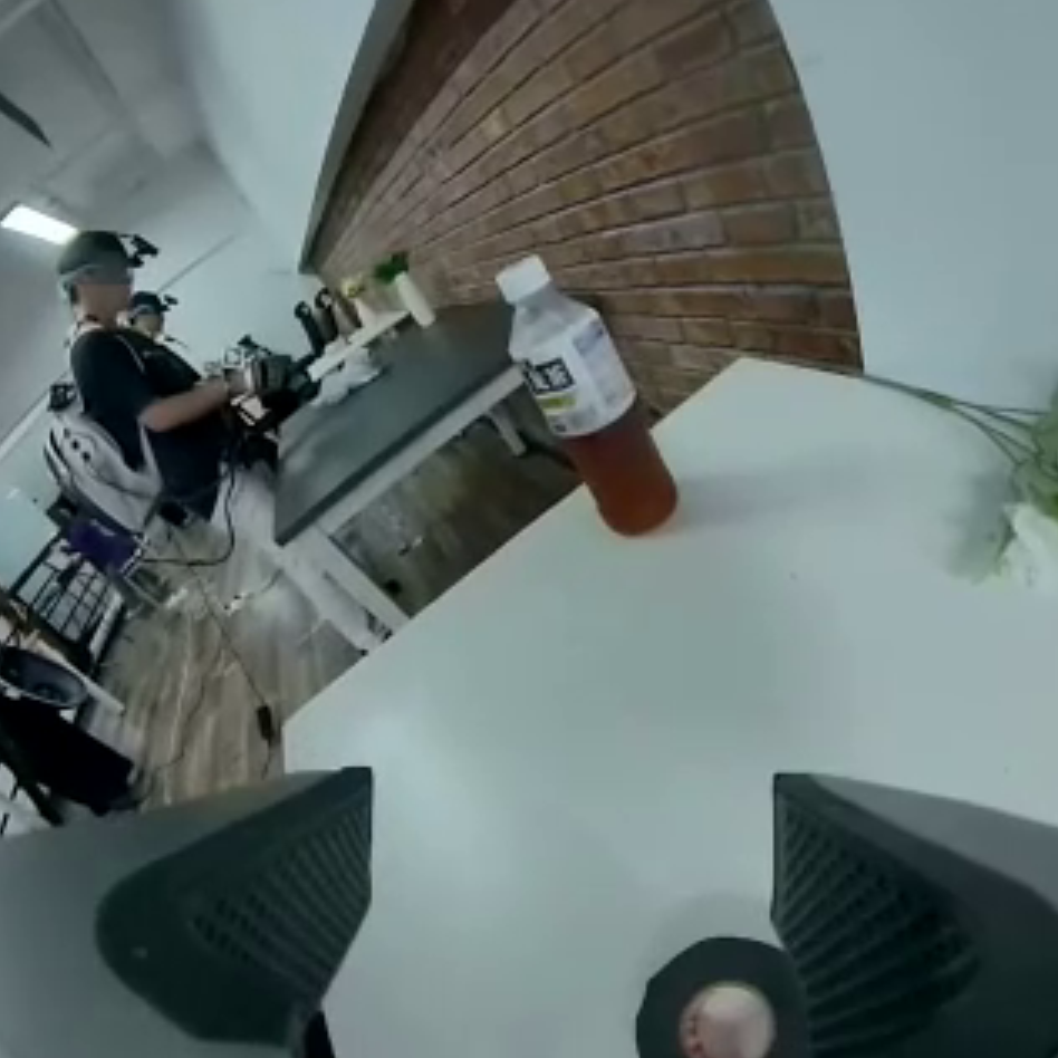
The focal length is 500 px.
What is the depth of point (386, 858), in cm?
28.9
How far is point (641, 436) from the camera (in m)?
0.35
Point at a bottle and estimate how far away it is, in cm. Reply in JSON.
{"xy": [564, 353], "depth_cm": 29.0}
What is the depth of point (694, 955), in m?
0.19
